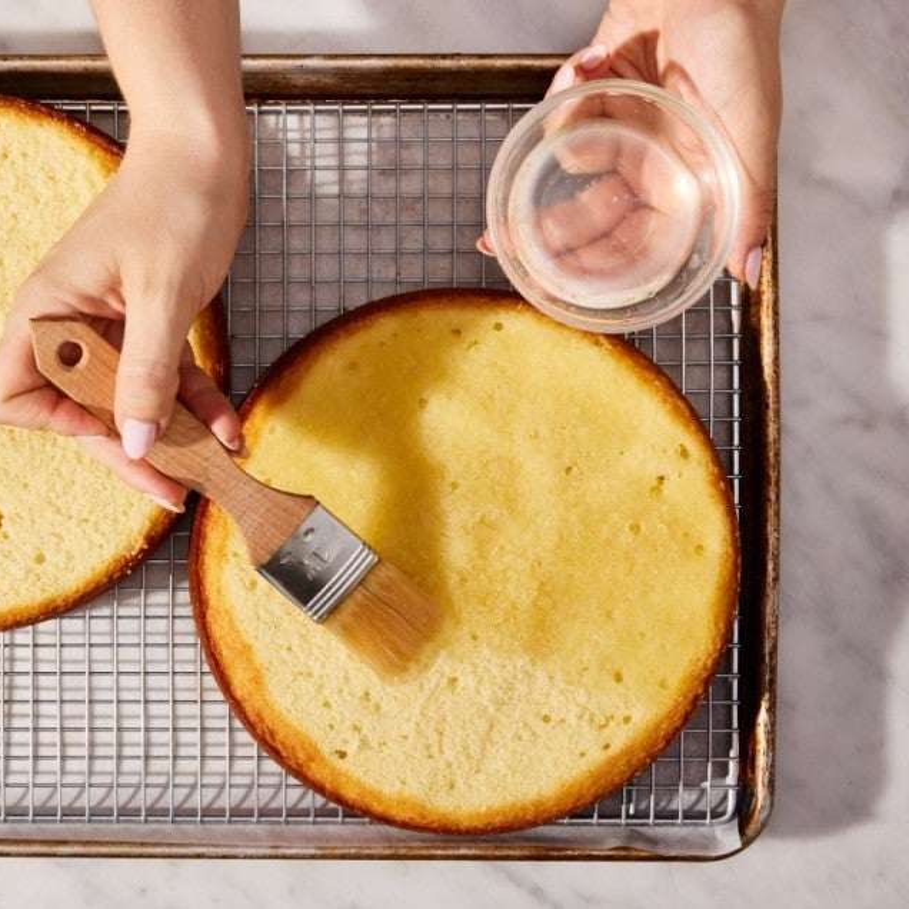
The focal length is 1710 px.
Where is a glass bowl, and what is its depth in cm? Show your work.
Location: (613, 205)
Edges: (510, 279), (719, 130)
Size in pixels = √((719 - 510)² + (279 - 130)²) = 257 px
Physical size ≈ 10.2 cm
Distance = focal length · physical size / size in pixels = 1710 · 10.2 / 257 = 67.9 cm
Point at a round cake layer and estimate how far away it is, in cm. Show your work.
Location: (503, 556)
Edges: (456, 831), (503, 295)
Size in pixels = √((503 - 456)² + (831 - 295)²) = 538 px
Physical size ≈ 21.6 cm
Distance = focal length · physical size / size in pixels = 1710 · 21.6 / 538 = 68.7 cm
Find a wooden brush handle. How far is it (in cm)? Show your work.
Location: (177, 439)
Edges: (32, 322), (289, 533)
Size in pixels = √((289 - 32)² + (533 - 322)²) = 333 px
Physical size ≈ 12.4 cm
Distance = focal length · physical size / size in pixels = 1710 · 12.4 / 333 = 63.7 cm
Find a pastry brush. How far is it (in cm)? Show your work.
Location: (260, 513)
Edges: (32, 322), (420, 648)
Size in pixels = √((420 - 32)² + (648 - 322)²) = 507 px
Physical size ≈ 19.3 cm
Distance = focal length · physical size / size in pixels = 1710 · 19.3 / 507 = 65.1 cm
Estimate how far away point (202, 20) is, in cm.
62.2
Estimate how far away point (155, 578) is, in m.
0.725
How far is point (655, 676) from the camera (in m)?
0.684
